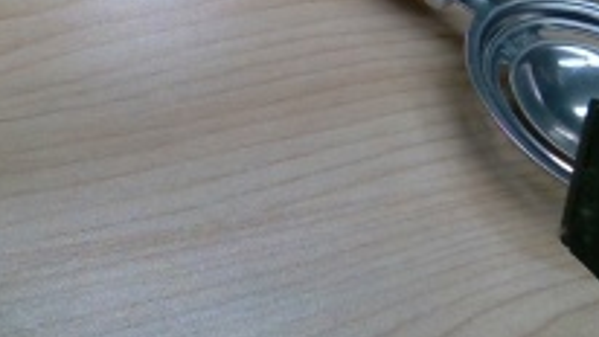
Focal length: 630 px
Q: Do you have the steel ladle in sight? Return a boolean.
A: True
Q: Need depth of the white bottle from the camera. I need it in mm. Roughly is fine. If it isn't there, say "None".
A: None
